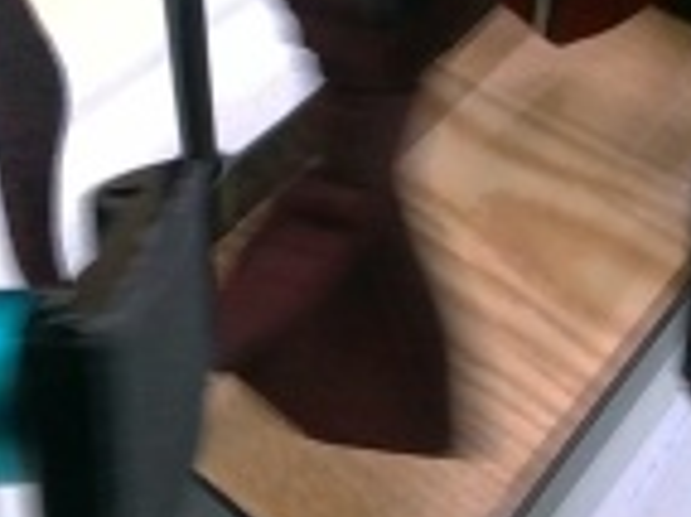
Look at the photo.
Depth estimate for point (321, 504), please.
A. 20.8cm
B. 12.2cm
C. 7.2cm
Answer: A
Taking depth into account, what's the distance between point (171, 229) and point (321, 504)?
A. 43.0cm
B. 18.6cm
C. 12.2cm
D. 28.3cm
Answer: C
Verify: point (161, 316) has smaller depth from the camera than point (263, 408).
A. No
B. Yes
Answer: B
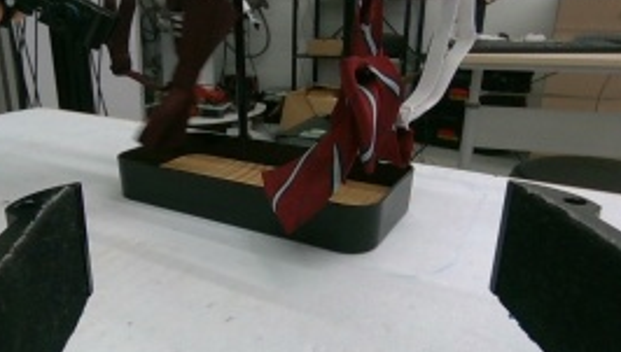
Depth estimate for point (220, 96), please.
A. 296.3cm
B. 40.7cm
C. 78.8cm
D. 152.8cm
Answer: A
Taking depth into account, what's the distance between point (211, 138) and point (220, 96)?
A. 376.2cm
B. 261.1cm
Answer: B
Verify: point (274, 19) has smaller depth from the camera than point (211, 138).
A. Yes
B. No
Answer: B
